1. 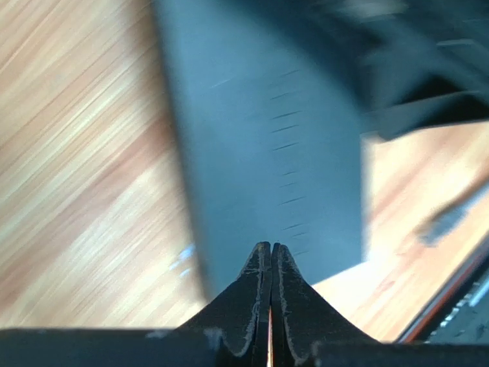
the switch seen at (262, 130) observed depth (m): 0.191
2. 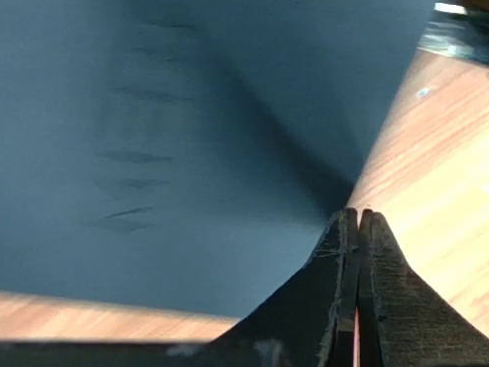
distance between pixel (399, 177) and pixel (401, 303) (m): 0.091
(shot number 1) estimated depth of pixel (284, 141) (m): 0.197
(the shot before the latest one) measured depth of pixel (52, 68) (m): 0.169
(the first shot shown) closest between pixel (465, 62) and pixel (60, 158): pixel (465, 62)
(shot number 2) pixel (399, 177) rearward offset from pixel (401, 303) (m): 0.086
